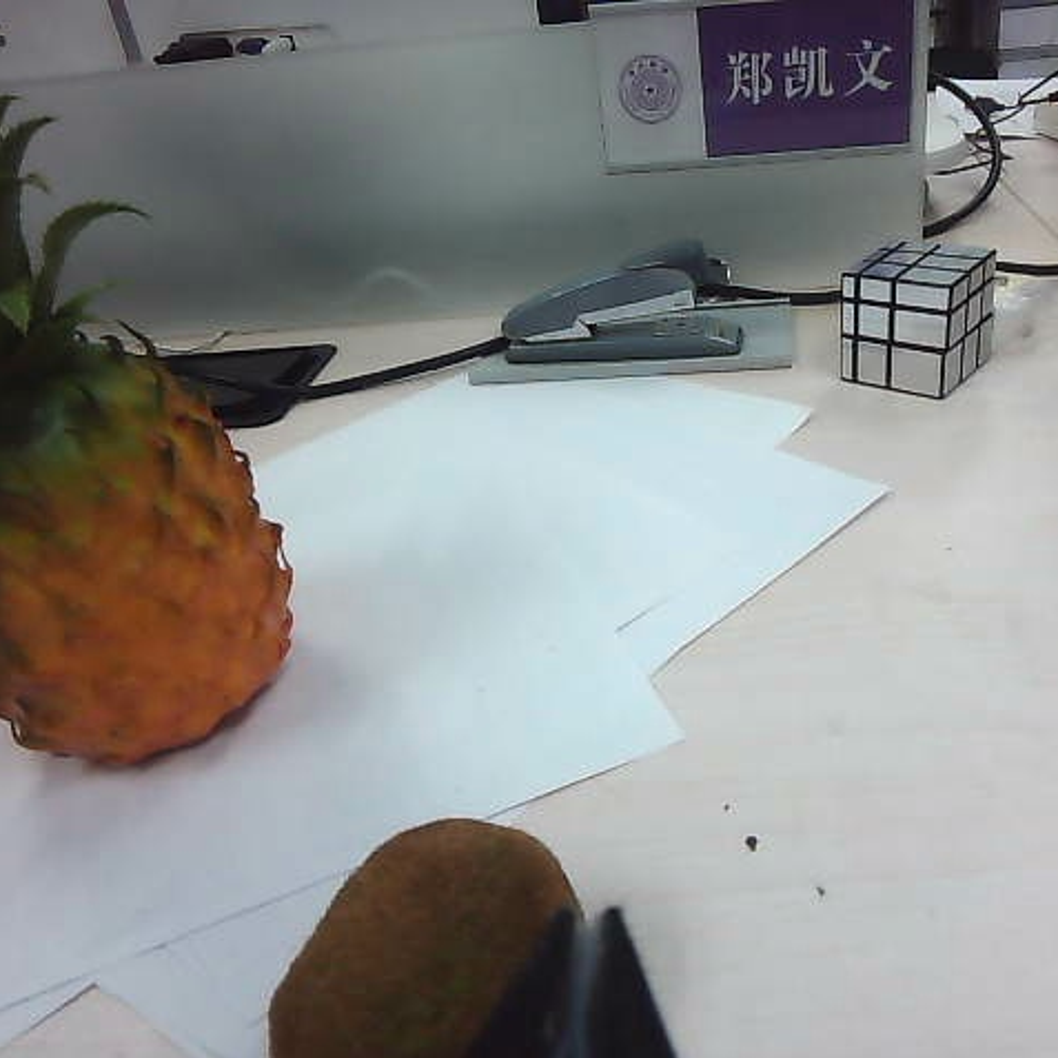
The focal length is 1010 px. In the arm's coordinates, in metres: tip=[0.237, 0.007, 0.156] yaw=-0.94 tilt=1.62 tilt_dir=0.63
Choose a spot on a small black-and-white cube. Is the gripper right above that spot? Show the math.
Small black-and-white cube: at (917, 300)
Going straight down, the gripper lands: below the picture
Gap right in the picture ≈ 0.108 m
Gap up in the picture ≈ 0.412 m
Picture right, in the arm's axes = (cos(yaw), sin(yaw)) = (cos(-0.94), sin(-0.94)) = (0.590, -0.808)
Picture up, in the arm's axes = (-sin(yaw), cos(yaw)) = (0.808, 0.590)
Move = gap right × picture right + gap up × picture up = 0.108 × (0.590, -0.808) + 0.412 × (0.808, 0.590) = (0.397, 0.156) m
Target = tip + move = (0.237, 0.007) + (0.397, 0.156) = (0.634, 0.163) m
Length of the move = √(0.397² + 0.156²) = 0.427 m
Lined up (within 0.02 m)? 0.427 ≥ 0.02, so no
